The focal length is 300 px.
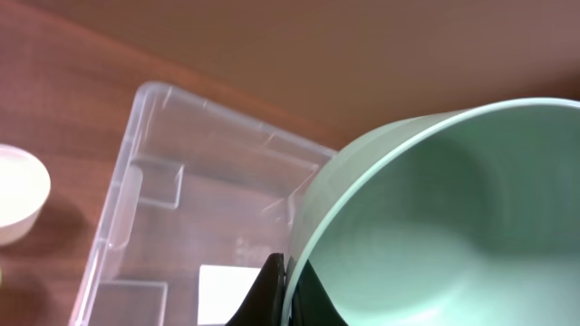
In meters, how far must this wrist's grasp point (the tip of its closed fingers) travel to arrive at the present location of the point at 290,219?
0.424

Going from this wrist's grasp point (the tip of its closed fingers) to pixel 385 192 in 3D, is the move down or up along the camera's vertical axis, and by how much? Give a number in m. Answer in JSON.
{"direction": "up", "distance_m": 0.021}

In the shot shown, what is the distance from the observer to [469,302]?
0.132 meters

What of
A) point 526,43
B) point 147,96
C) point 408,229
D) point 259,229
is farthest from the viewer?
point 526,43

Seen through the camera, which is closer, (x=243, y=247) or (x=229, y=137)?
(x=229, y=137)

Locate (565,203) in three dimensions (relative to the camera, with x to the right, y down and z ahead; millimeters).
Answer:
(102, 15, 108)

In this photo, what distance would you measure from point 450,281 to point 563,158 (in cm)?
7.1

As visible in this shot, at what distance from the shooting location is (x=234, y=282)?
0.400m

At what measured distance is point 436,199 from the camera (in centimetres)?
13.3

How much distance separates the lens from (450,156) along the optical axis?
0.401 feet

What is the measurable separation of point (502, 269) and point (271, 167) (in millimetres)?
365

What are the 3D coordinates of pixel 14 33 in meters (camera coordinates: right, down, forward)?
(-0.376, -0.177, 0.398)

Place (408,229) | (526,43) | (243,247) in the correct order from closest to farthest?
1. (408,229)
2. (243,247)
3. (526,43)

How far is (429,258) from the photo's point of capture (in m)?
0.139

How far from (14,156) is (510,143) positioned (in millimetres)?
363

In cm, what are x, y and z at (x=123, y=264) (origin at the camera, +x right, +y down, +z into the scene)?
(-19.2, 11.6, 33.5)

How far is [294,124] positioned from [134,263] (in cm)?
43.0

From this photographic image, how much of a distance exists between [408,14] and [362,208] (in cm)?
49.8

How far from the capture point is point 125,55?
1.602 ft

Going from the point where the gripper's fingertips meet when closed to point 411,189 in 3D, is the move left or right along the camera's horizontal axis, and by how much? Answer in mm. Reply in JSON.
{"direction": "right", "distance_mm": 55}

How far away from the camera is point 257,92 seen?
0.623 meters

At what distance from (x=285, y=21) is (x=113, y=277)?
17.34 inches

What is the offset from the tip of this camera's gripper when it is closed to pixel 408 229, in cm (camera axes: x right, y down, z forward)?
(5.6, -0.3, 4.1)

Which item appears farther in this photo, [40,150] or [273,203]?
[273,203]

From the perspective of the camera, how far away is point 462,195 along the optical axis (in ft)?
0.430

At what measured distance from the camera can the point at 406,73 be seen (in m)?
0.628

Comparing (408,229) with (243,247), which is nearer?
(408,229)
